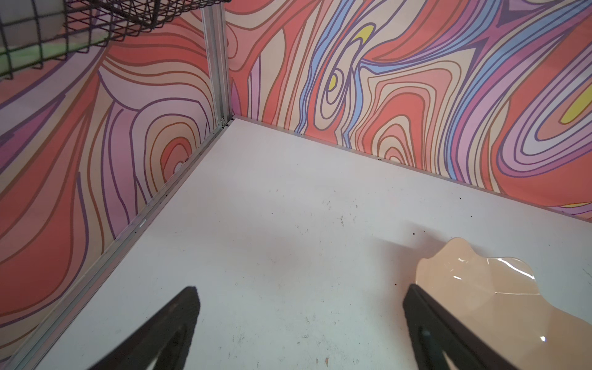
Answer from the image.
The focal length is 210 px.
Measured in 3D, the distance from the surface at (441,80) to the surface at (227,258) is 52.4 centimetres.
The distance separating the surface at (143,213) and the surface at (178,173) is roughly 10.4 centimetres.
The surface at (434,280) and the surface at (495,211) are 30.5 centimetres apart.
